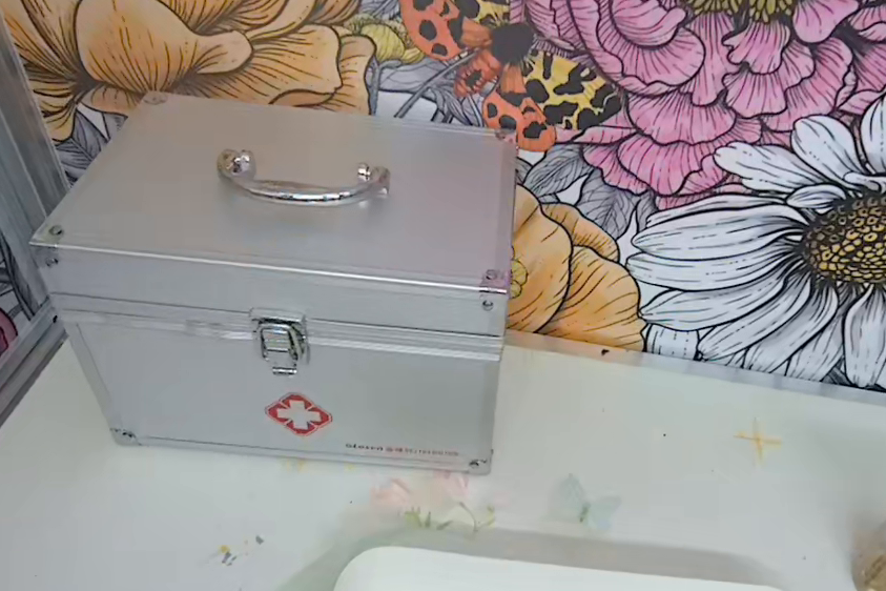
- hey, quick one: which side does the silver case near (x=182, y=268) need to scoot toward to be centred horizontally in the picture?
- Right
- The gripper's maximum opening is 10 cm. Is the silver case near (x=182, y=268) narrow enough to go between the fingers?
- No
